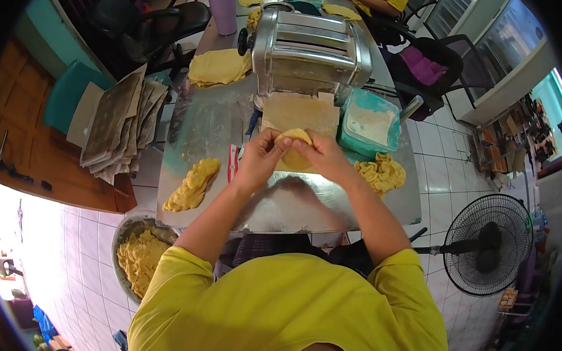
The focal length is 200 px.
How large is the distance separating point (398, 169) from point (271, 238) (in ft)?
1.266

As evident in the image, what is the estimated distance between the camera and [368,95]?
1.424 feet

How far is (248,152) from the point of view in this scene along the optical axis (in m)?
0.312

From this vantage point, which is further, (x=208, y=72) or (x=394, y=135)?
(x=208, y=72)

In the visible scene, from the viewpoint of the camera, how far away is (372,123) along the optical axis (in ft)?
1.597

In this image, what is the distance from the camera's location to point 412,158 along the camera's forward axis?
0.484m

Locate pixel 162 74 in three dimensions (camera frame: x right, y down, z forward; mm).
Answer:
(-580, -498, 744)

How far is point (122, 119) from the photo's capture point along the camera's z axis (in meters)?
0.529

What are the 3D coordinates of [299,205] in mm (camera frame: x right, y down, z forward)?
(43, 68, 441)

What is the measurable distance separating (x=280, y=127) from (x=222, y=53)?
1.031 feet

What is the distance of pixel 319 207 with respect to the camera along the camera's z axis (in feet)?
1.439

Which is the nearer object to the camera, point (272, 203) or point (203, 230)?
point (203, 230)

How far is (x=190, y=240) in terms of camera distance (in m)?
0.301

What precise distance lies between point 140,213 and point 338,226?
669mm

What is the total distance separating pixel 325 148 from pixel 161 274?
0.325 metres

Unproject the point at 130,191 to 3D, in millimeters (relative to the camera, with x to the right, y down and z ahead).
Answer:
(-973, 108, 1004)

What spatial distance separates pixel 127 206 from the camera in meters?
0.993

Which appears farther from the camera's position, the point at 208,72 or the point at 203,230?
the point at 208,72

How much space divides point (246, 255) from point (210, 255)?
0.190 meters

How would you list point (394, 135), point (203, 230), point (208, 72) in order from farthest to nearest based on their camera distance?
1. point (208, 72)
2. point (394, 135)
3. point (203, 230)

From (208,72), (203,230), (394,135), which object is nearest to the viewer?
(203,230)

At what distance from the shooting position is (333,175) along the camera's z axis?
0.303 meters

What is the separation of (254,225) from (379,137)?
38.9cm
